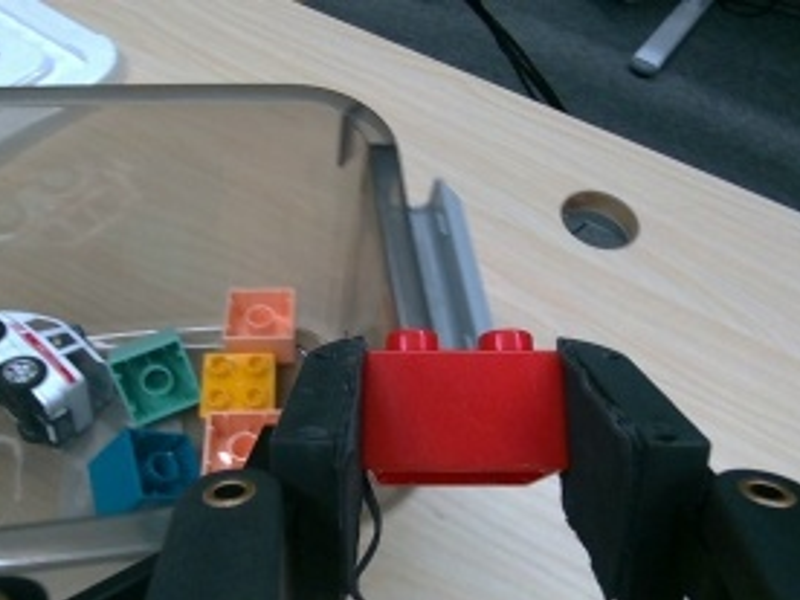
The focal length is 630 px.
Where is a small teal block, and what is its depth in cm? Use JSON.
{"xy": [149, 366], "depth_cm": 27.7}
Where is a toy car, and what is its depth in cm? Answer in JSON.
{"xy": [36, 360], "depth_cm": 25.2}
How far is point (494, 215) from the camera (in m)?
0.383
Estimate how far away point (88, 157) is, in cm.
23.4
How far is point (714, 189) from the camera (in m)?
0.415
